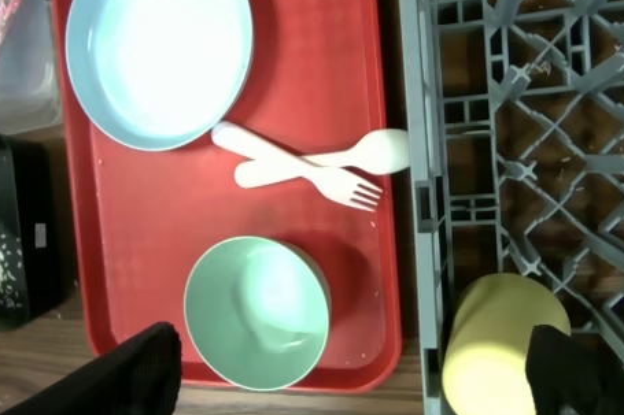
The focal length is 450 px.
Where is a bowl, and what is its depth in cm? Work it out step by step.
Pixel: (257, 291)
Edge pixels: (185, 314), (328, 314)
Span in pixels = 328 − 185 = 143 px
Real span ≈ 11.5 cm
Depth = focal length × real span / span in pixels = 450 × 11.5 / 143 = 36.2 cm
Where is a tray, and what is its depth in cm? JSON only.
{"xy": [162, 204], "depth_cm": 40.3}
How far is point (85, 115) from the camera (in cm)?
41.6
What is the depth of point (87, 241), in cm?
41.6
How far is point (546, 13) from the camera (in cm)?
30.2
